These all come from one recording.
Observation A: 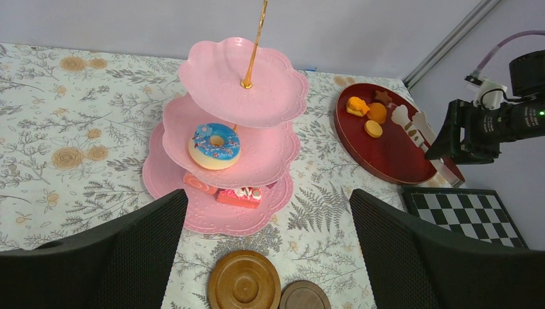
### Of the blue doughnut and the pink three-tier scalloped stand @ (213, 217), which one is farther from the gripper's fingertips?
pink three-tier scalloped stand

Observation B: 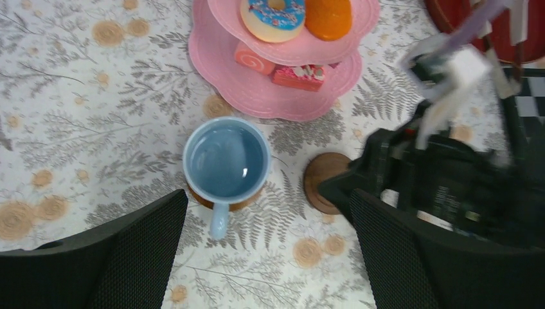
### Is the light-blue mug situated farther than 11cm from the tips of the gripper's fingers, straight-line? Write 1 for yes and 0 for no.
1

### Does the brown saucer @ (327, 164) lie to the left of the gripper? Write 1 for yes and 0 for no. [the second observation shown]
0

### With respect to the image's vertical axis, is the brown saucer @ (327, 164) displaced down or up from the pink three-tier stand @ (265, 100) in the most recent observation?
down

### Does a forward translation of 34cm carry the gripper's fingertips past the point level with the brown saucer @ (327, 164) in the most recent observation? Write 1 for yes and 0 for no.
1

